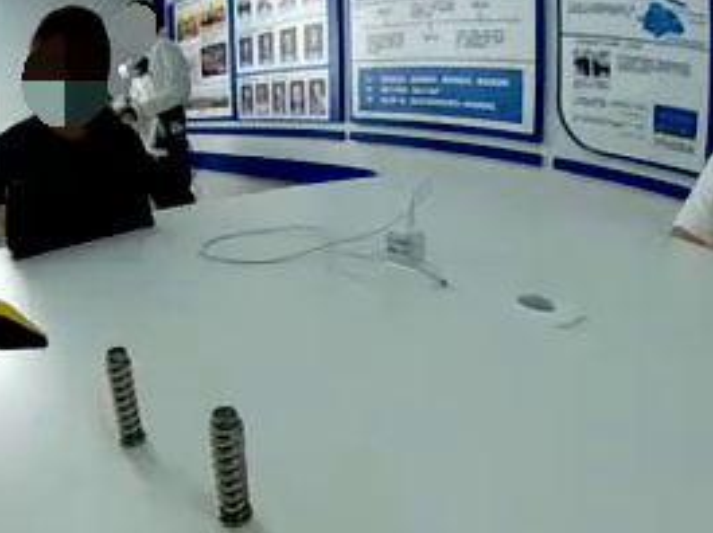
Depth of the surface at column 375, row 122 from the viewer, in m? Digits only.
2.948
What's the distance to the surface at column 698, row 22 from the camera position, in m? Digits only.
1.659
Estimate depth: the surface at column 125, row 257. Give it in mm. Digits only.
679
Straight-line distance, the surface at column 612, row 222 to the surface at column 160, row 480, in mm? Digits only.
940
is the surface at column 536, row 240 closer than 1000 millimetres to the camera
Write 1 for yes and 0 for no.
1
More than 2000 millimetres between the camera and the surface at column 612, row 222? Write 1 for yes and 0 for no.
0
